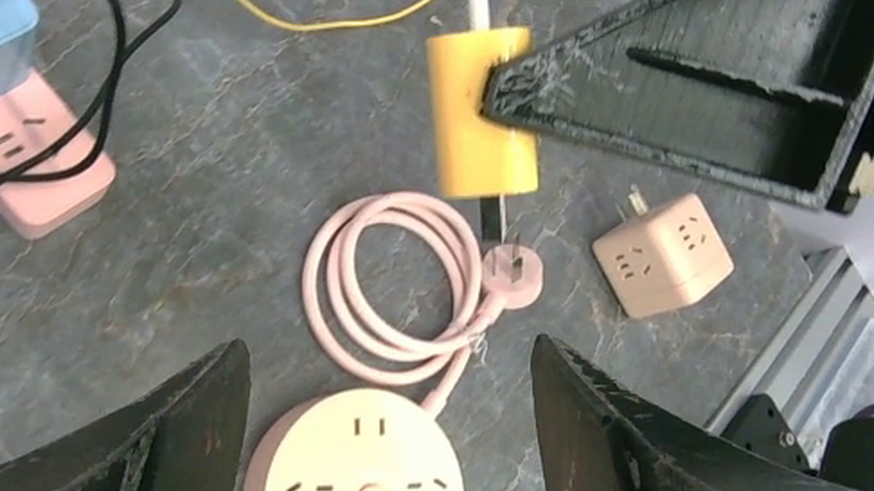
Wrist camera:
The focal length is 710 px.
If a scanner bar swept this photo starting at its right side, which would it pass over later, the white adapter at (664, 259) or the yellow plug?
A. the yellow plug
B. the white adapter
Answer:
A. the yellow plug
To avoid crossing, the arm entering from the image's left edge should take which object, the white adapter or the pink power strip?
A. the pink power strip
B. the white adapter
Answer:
A. the pink power strip
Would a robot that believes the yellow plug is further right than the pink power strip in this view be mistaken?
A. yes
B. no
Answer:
B. no
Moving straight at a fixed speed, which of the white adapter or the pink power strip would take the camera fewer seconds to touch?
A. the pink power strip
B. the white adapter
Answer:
A. the pink power strip
